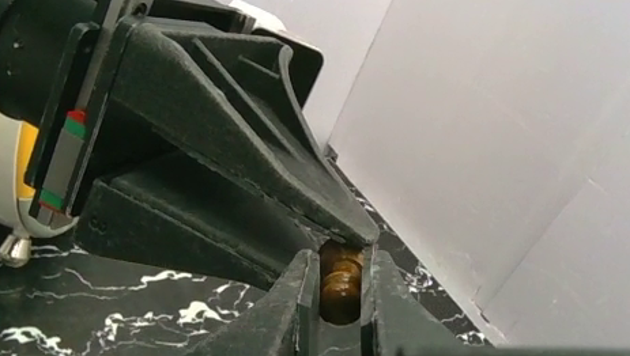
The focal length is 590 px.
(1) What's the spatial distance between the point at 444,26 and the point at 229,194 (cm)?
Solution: 70.0 centimetres
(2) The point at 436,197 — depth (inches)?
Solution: 32.4 inches
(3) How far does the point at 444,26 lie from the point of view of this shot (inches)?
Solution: 31.9 inches
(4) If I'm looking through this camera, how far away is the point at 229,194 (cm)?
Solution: 17.6 centimetres
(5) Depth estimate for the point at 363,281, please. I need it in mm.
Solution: 125 millimetres
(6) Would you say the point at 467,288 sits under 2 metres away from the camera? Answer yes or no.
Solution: yes
